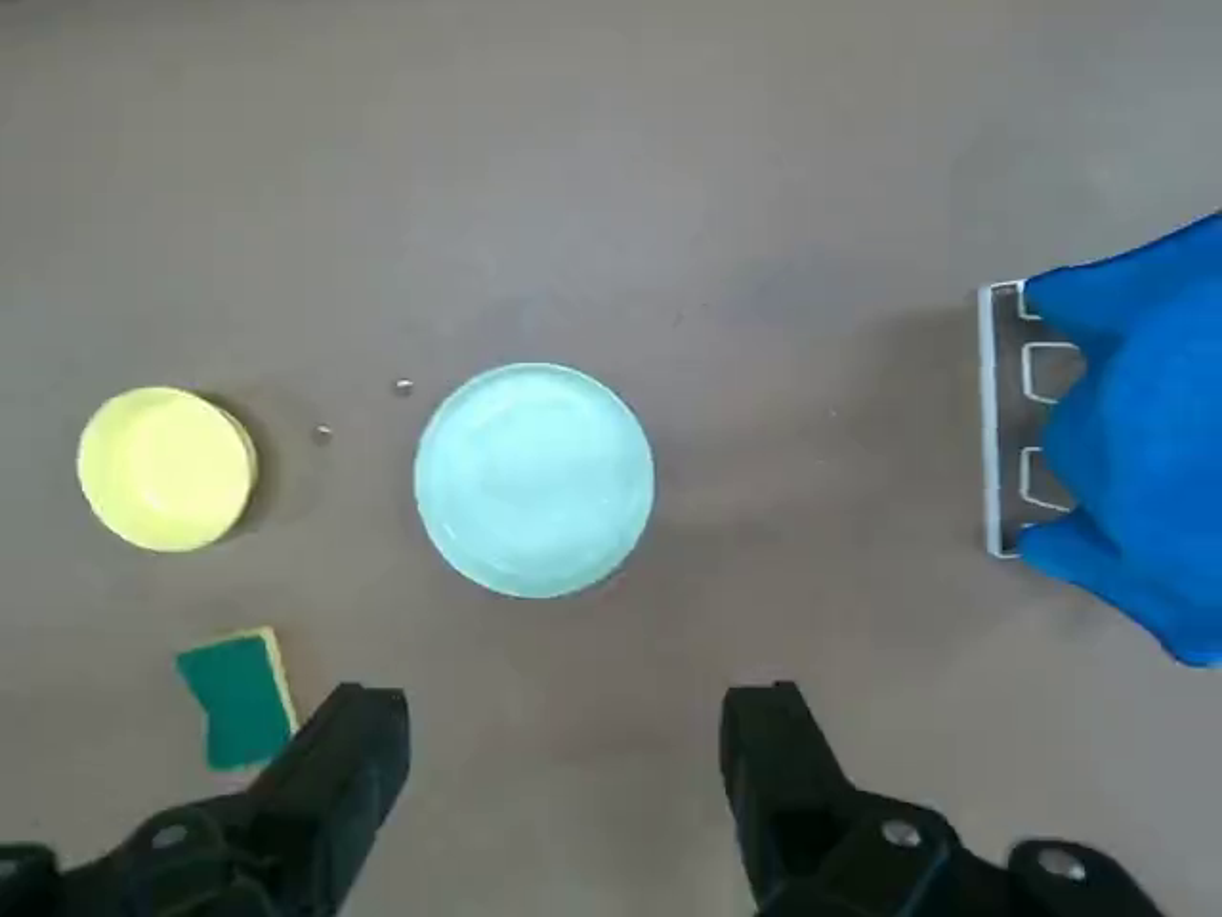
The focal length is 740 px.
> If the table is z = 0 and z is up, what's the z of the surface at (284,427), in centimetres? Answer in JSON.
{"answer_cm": 0.0}
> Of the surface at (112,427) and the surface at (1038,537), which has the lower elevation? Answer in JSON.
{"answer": "surface at (112,427)"}
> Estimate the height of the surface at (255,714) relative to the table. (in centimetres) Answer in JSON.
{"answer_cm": 1.9}
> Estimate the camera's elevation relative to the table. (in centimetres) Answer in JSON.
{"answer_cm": 58.8}
